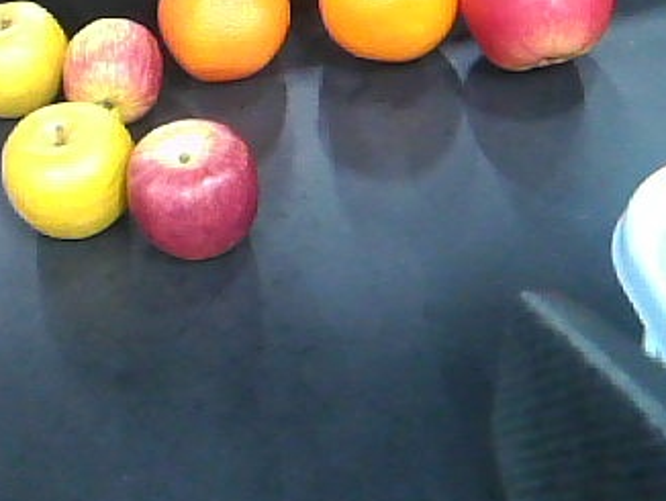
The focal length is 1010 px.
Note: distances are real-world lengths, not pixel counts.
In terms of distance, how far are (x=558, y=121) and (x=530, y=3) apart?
7.8 centimetres

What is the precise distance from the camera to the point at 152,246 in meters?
0.601

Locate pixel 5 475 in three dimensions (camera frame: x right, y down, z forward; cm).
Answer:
(-16.2, 11.1, 50.5)

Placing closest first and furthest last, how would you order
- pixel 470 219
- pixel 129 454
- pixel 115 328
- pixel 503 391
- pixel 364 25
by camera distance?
1. pixel 503 391
2. pixel 129 454
3. pixel 115 328
4. pixel 470 219
5. pixel 364 25

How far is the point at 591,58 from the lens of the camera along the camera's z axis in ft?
2.298

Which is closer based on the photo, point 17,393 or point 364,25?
point 17,393

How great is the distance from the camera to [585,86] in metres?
0.681

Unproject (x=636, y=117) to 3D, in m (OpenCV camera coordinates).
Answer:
(0.186, -0.084, 0.660)

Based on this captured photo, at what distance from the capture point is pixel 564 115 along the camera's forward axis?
66.4 centimetres

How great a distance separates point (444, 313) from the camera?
1.850 feet

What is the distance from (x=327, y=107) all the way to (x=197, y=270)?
0.161 m

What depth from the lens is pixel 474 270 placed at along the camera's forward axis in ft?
1.914

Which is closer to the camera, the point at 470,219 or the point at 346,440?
the point at 346,440

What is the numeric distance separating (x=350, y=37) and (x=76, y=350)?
0.274m

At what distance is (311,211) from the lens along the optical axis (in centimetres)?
61.6

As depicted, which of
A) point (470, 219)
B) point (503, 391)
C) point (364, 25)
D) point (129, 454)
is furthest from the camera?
point (364, 25)

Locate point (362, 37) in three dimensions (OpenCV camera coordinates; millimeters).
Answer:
(21, -139, 664)

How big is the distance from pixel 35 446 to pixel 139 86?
9.50 inches

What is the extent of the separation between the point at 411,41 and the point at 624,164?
0.486ft

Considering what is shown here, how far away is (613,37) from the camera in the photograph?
71.3 centimetres

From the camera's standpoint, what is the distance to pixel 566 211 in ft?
2.004

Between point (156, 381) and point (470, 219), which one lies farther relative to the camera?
point (470, 219)

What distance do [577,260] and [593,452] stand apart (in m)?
0.493
